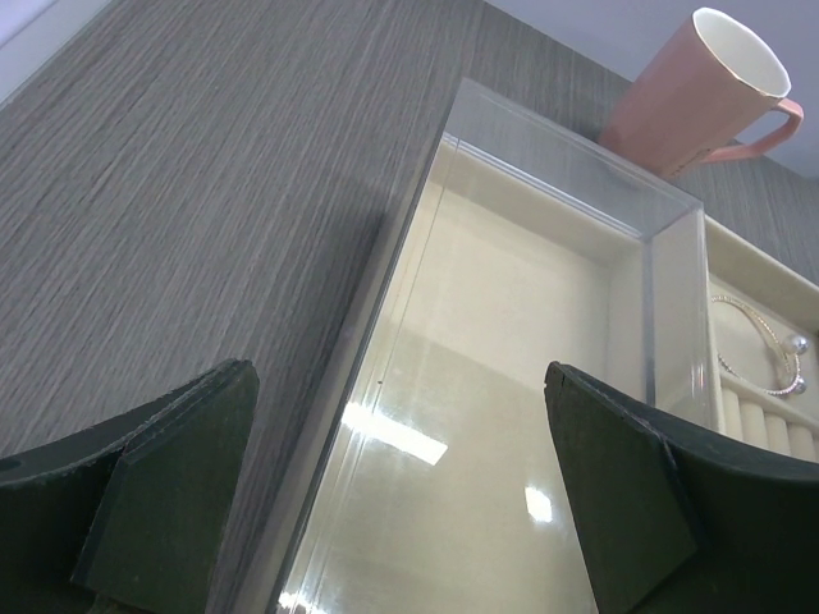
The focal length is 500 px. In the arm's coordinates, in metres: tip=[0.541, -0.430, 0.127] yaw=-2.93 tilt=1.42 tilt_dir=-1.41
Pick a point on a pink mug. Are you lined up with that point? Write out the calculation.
Pink mug: pixel (714, 77)
Where the gripper would land if lowered straight down: (351, 431)
Error right in the picture: about 0.206 m
Error up in the picture: about 0.228 m
Picture right, in the arm's axes = (cos(yaw), sin(yaw)) = (cos(-2.93), sin(-2.93)) = (-0.978, -0.210)
Picture up, in the arm's axes = (-sin(yaw), cos(yaw)) = (0.210, -0.978)
Move = error right * picture right + error up * picture up = 0.206 * (-0.978, -0.210) + 0.228 * (0.210, -0.978) = (-0.154, -0.266) m
Goal = tip + move = (0.541, -0.430) + (-0.154, -0.266) = (0.387, -0.696) m
Distance to move = sqrt((-0.154)^2 + (-0.266)^2) = 0.307 m
Lined up (within 0.02 m)? 0.307 >= 0.02, so no
